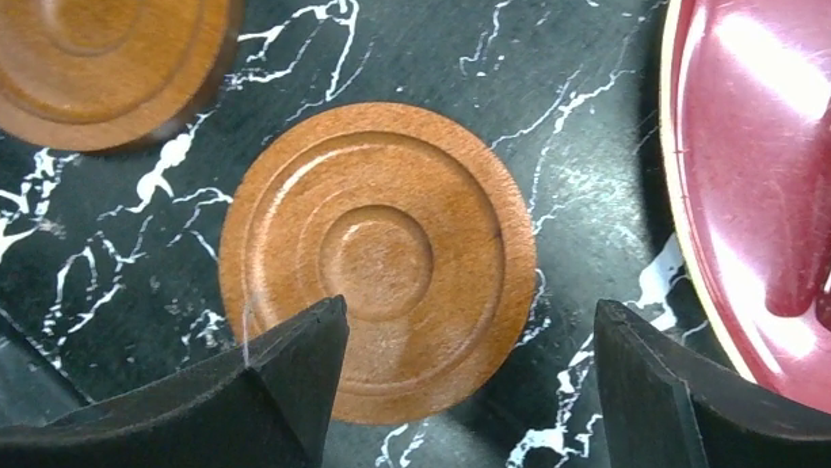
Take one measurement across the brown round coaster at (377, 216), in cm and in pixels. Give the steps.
Real size: about 10.9 cm
Opposite edges: (260, 157), (504, 358)
Size in the image = sqrt((504 - 260)^2 + (358 - 157)^2) = 316 px
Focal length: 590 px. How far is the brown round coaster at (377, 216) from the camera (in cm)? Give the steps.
Distance from the camera = focal length * real size / size in the image = 590 * 10.9 / 316 = 20.4 cm
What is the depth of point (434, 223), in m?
0.201
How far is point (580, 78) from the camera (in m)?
0.207
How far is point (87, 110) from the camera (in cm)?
20.9
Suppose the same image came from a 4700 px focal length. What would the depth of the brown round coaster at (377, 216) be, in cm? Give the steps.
Distance from the camera = focal length * real size / size in the image = 4700 * 10.9 / 316 = 162.1 cm
